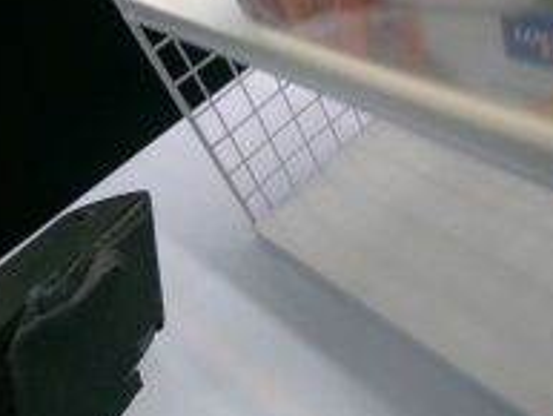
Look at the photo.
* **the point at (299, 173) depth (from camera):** 50.5 centimetres
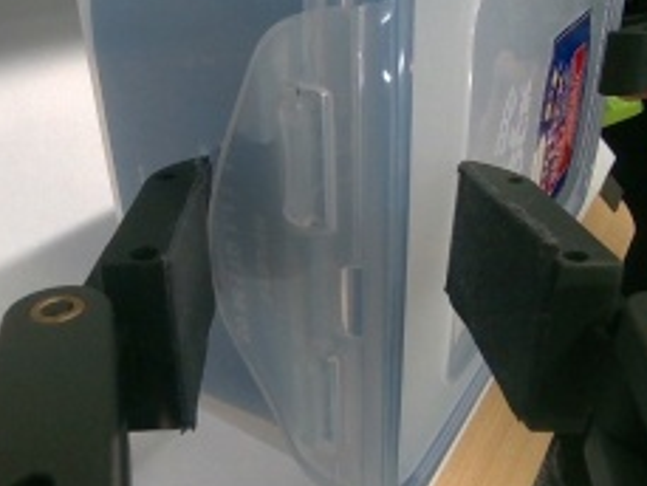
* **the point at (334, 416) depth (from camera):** 13.6 centimetres
